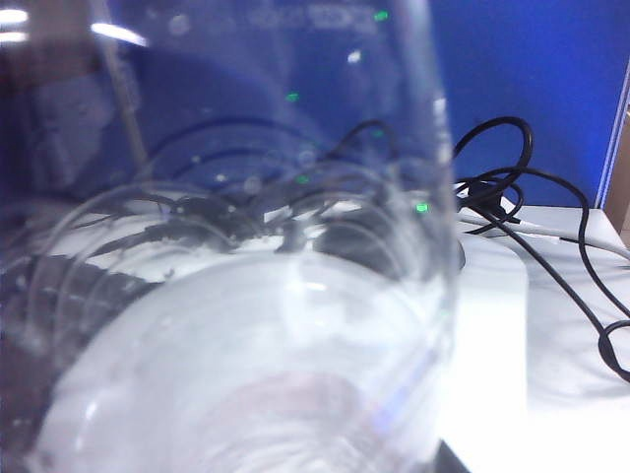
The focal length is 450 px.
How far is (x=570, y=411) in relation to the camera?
262mm

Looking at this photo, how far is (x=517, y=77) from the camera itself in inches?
16.24

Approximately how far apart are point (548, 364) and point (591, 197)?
0.698 feet

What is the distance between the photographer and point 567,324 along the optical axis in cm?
32.3

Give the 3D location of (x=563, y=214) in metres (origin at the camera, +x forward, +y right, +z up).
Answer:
(0.443, 0.237, 0.023)

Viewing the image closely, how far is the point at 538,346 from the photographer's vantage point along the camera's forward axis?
30.8 centimetres

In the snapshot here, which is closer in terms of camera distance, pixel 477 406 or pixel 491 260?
pixel 477 406

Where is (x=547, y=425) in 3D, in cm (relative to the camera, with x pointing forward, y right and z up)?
(25.5, 12.7, -10.6)

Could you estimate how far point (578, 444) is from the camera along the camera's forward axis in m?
0.244

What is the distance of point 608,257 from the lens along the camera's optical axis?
38.0 centimetres

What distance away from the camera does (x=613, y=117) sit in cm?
39.5

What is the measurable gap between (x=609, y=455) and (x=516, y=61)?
0.325 m

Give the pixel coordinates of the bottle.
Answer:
[247,297]

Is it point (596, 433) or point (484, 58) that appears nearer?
point (596, 433)

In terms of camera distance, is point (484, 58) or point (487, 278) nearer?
point (487, 278)

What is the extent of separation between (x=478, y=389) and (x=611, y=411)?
0.102 meters

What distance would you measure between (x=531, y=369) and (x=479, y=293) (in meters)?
0.060

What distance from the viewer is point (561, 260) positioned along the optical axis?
0.385 meters
